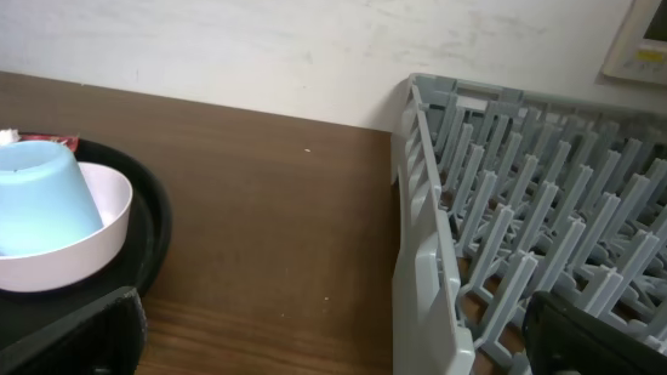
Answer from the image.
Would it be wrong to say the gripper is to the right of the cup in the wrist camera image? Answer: no
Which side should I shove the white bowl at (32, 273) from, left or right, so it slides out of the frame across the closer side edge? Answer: right
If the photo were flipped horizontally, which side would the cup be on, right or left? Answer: right
